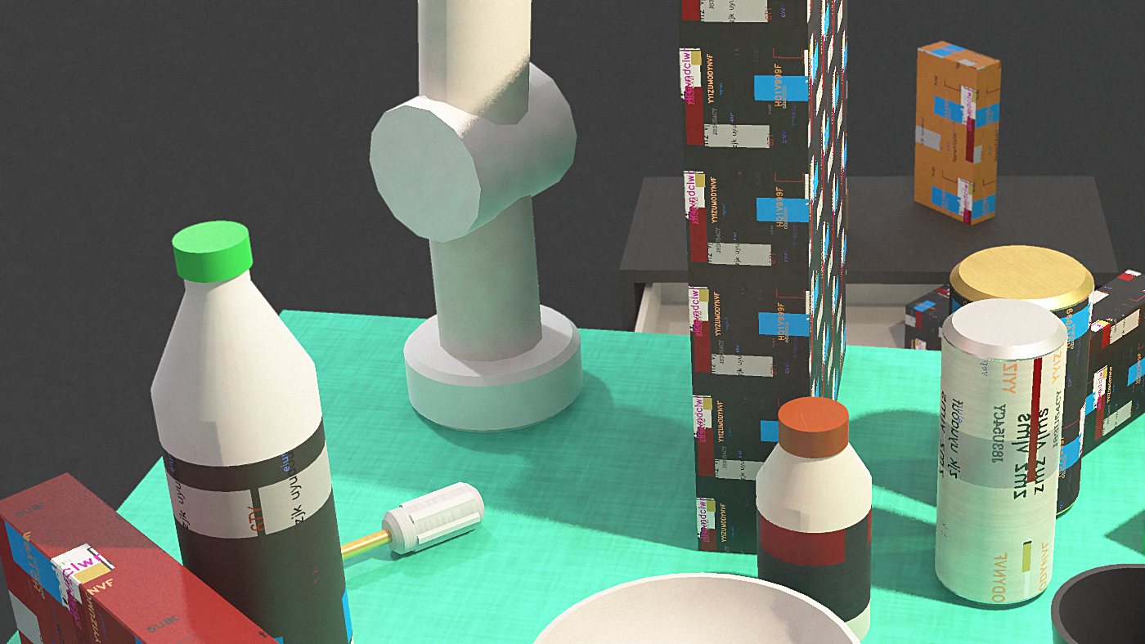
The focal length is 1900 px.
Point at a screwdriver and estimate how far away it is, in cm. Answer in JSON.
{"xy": [424, 521], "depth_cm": 92.2}
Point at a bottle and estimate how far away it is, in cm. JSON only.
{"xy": [817, 512], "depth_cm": 80.6}
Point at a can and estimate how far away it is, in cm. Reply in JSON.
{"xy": [999, 449], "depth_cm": 82.1}
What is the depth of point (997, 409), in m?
0.813
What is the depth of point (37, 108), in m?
4.190
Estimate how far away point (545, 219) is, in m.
3.490
